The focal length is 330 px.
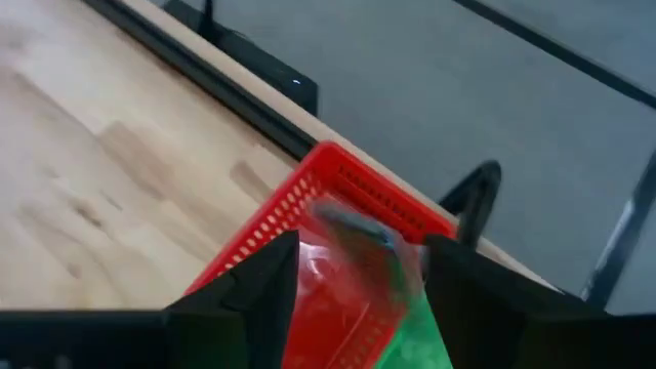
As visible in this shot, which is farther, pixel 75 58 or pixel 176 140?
pixel 75 58

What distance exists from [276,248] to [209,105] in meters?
0.264

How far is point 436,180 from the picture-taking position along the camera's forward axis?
1.224 metres

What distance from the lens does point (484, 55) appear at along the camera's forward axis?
145.1 centimetres

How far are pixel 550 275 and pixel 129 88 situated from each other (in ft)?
4.267

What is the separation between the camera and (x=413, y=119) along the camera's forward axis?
1.316 metres

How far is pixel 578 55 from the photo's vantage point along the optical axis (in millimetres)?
1467

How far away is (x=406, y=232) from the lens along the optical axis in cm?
25.1

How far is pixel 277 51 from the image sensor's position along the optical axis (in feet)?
4.641

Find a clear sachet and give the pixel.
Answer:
(374, 255)

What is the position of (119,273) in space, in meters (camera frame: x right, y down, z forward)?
(-0.162, 0.068, 0.258)

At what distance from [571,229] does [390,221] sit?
1.242 metres

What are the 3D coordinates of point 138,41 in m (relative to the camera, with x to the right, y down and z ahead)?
(-0.194, -0.148, 0.339)

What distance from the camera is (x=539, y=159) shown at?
1275 mm

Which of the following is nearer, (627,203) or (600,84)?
(627,203)

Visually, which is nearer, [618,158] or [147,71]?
[147,71]

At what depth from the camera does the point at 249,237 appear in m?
0.221

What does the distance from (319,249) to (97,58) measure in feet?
0.958
